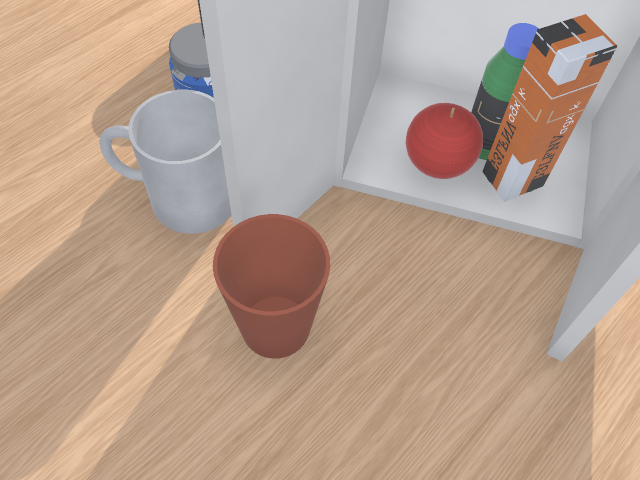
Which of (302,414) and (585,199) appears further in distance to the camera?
(585,199)

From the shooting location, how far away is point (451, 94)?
2.258 ft

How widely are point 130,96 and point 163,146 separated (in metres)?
0.12

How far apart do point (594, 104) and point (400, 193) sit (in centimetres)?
22.4

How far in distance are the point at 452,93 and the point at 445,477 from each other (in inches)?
15.39

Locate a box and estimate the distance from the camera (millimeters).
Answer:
[547,104], 506 millimeters

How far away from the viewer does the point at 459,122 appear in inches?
22.83

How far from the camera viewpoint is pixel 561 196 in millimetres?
620

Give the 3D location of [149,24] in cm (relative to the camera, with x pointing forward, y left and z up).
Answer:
(75.2, 19.7, 24.9)

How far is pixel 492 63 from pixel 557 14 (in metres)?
0.08

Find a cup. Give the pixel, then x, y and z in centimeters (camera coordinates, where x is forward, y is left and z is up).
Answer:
(272, 281), at (54.7, 4.0, -3.5)

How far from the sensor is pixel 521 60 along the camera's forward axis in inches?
21.50

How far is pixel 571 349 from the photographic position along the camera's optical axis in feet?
1.71

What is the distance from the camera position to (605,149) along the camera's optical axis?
0.59 m

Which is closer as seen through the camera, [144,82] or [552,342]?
[552,342]

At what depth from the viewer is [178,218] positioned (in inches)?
22.89

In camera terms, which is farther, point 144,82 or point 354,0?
point 144,82

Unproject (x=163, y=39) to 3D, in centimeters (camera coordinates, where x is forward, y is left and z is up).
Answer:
(73.9, 17.8, 22.8)

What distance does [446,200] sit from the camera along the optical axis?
614mm
